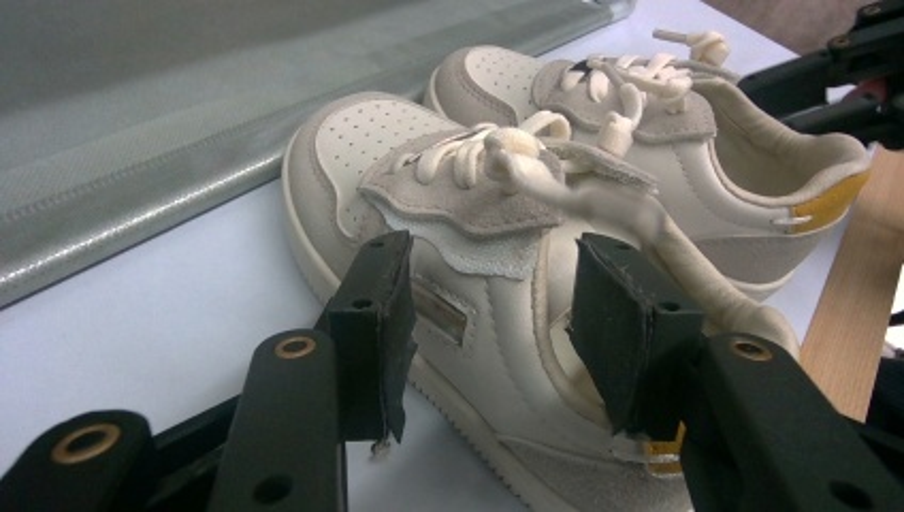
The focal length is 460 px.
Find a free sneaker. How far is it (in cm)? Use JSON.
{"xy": [391, 169], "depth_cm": 11.8}
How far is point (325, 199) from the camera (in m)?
0.136
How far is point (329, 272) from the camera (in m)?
0.126
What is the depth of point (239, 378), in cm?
12.9
